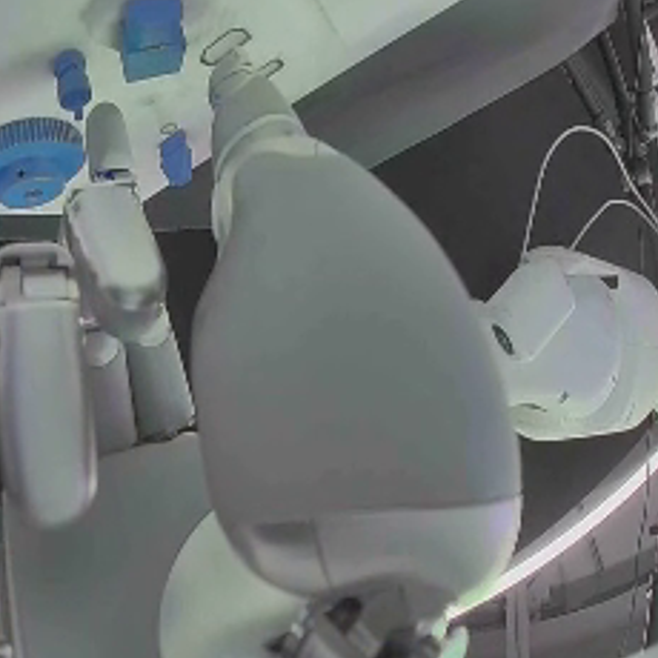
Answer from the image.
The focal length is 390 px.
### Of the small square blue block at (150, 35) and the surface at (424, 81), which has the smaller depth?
small square blue block at (150, 35)

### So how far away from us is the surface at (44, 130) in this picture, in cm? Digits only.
12.6

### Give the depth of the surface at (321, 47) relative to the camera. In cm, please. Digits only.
18.3

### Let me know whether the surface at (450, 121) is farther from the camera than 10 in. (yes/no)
yes

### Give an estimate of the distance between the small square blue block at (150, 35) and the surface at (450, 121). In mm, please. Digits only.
537

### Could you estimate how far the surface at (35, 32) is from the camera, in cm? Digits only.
8.4

